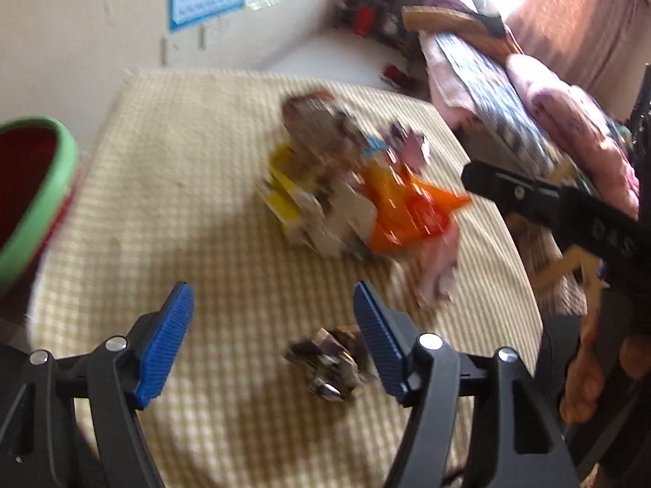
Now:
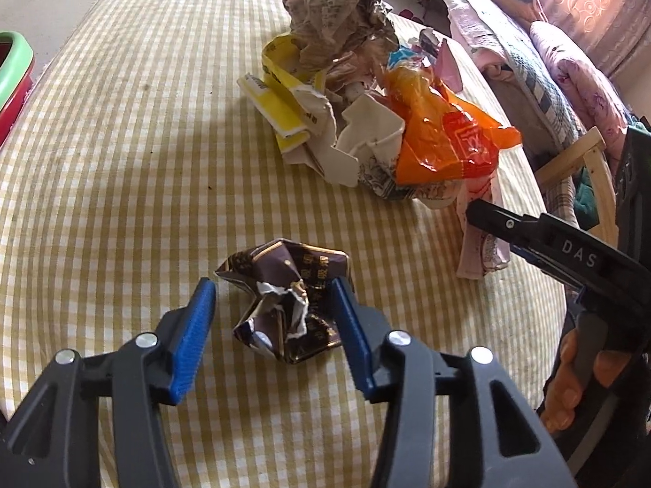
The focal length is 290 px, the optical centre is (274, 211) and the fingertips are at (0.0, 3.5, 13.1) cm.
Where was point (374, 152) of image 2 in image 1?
[353, 229]
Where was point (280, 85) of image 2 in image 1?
[281, 187]
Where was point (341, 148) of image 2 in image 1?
[328, 230]
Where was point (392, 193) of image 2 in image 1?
[369, 257]
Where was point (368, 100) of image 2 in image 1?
[347, 191]
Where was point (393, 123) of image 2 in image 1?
[366, 207]
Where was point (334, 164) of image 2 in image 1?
[323, 242]
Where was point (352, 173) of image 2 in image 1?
[336, 248]
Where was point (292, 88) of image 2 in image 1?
[290, 190]
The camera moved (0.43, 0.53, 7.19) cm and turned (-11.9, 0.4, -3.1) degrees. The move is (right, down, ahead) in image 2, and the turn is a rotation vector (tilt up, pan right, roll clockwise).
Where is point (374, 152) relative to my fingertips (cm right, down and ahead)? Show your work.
In image 1: (353, 229)
Lens distortion: too large to triangulate
Estimated depth ≈ 16.0 cm
Right of the camera ≈ 5.8 cm
Down from the camera ≈ -3.4 cm
From the fingertips = (right, down, depth) - fingertips = (5.8, -3.4, 16.0) - (0.0, 3.5, 13.1) = (5.8, -6.9, 2.9) cm
Between the fingers? no
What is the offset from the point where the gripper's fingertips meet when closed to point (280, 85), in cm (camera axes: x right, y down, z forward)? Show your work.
In image 1: (281, 187)
Lens distortion: too large to triangulate
Estimated depth ≈ 15.7 cm
Right of the camera ≈ 0.3 cm
Down from the camera ≈ -7.3 cm
From the fingertips = (right, down, depth) - fingertips = (0.3, -7.3, 15.7) - (0.0, 3.5, 13.1) = (0.3, -10.8, 2.6) cm
Between the fingers? no
